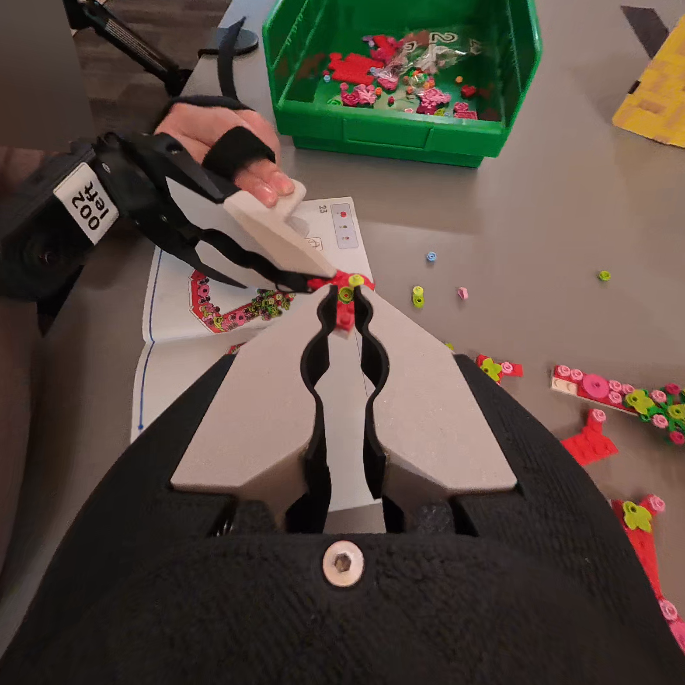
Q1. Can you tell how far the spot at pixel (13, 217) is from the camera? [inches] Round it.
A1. 7 in

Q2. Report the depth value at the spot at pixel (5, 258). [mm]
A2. 169 mm

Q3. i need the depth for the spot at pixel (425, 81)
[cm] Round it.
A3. 38 cm

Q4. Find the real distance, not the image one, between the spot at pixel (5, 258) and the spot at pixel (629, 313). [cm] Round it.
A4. 39 cm

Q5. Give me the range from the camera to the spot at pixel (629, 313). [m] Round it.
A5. 0.26 m

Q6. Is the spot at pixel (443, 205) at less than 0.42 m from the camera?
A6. yes

